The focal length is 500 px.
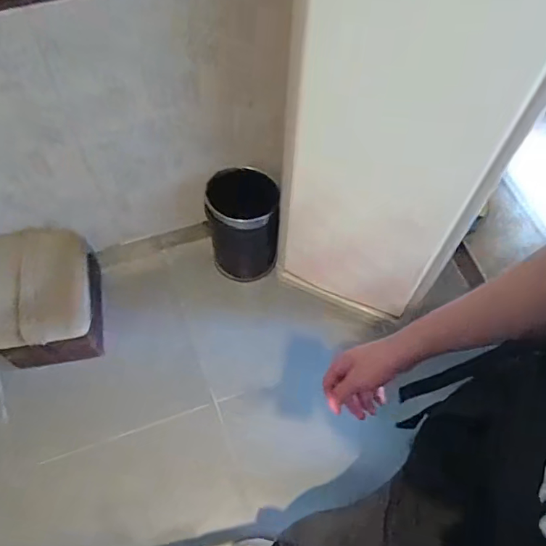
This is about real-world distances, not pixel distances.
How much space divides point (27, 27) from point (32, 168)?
1.281 ft

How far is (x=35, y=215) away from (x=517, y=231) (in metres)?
1.372

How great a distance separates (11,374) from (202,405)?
0.603 metres

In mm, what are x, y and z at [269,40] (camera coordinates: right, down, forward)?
(-8, -549, 1290)

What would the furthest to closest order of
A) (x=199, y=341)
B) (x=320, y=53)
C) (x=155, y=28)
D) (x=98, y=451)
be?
(x=199, y=341)
(x=98, y=451)
(x=320, y=53)
(x=155, y=28)

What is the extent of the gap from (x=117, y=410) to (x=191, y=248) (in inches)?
23.50

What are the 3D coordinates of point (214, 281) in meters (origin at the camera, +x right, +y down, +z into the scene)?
(-0.199, 0.040, 1.709)

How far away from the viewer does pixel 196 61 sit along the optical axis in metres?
1.250

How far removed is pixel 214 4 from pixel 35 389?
1204 mm

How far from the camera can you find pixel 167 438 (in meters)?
1.500

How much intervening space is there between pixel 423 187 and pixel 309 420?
0.745 m

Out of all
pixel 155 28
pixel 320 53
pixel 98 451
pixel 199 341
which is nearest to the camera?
pixel 155 28

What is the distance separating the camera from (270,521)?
1337mm

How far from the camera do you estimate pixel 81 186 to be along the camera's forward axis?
142.0 cm

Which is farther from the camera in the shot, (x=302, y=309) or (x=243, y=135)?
(x=302, y=309)

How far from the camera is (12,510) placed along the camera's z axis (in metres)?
1.314

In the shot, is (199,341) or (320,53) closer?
(320,53)

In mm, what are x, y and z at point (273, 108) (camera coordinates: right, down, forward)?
(3, -440, 1442)

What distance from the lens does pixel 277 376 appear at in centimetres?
157.9

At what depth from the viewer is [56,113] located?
3.981 feet

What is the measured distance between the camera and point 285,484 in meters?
1.397

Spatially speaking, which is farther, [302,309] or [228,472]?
[302,309]

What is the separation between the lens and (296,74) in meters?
1.337
